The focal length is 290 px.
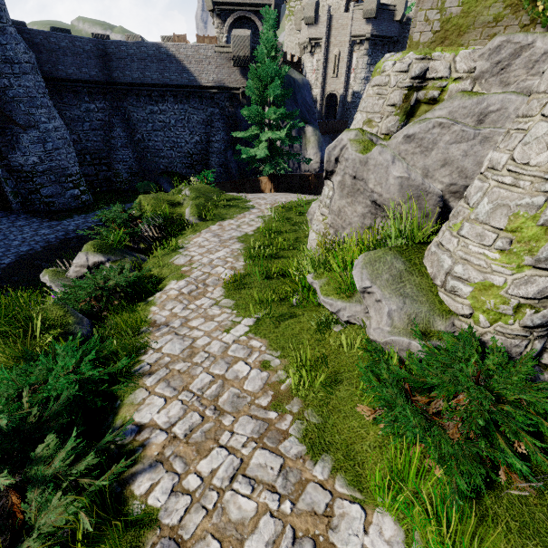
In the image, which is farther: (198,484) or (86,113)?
(86,113)

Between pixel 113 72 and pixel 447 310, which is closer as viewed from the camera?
pixel 447 310

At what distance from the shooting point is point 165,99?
2385cm

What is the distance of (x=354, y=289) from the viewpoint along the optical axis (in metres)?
5.10

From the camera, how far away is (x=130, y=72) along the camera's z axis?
74.3ft

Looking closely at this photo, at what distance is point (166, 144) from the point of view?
2549 centimetres

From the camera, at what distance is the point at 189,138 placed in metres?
25.2

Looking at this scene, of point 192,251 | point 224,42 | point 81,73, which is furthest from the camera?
point 224,42

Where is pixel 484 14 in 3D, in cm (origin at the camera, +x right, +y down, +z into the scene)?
(424, -522, 588)

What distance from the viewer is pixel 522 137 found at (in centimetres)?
366

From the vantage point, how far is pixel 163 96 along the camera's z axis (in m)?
23.6

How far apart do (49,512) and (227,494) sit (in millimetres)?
1596

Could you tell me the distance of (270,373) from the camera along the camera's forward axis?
4579mm

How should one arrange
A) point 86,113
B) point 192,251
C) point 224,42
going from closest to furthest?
point 192,251, point 86,113, point 224,42

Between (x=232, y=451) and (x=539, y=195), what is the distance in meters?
4.72

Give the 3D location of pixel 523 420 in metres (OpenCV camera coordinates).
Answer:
(2.33, 1.37, 2.65)

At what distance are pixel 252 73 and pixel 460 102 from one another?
16881 millimetres

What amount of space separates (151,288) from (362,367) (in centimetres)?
553

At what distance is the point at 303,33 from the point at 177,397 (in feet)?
147

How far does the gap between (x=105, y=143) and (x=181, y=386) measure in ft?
88.3

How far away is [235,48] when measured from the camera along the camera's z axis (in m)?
21.3

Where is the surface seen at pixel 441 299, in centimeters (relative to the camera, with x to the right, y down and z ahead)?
(251, 38, 429)

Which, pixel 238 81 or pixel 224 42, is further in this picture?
pixel 224 42
